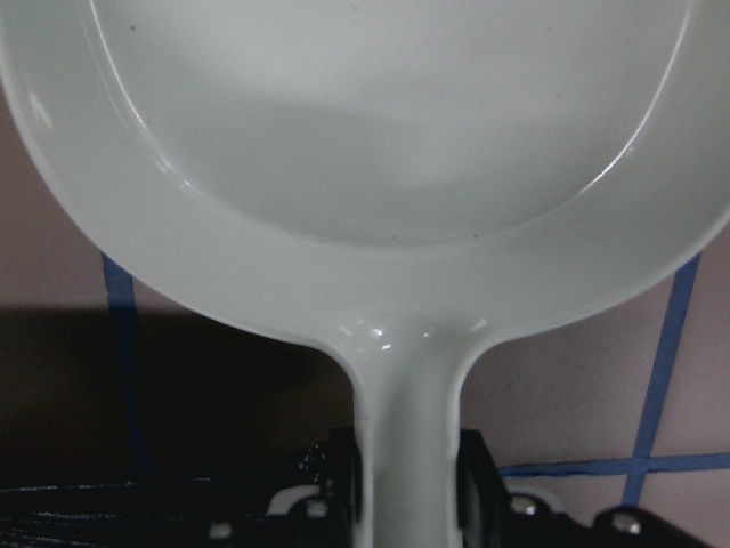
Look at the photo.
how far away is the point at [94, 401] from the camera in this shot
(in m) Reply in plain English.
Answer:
Seen from the camera, the point at [94, 401] lies at a depth of 0.225 m.
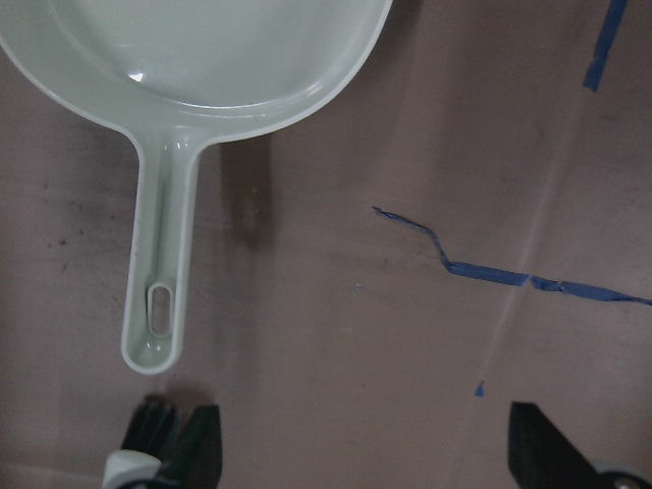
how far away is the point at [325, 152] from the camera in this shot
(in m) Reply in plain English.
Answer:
Seen from the camera, the point at [325, 152] lies at a depth of 0.315 m.
